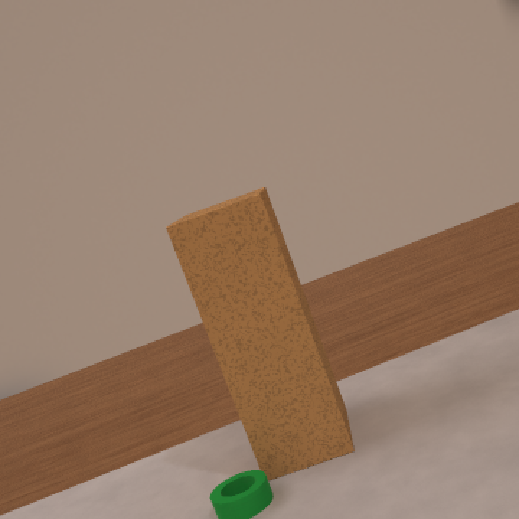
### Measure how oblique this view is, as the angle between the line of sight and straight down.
83 deg.

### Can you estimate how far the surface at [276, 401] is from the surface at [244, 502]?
90 millimeters.

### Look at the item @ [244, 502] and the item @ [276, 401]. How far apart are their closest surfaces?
10 millimeters.

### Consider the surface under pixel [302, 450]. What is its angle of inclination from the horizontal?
90 deg.

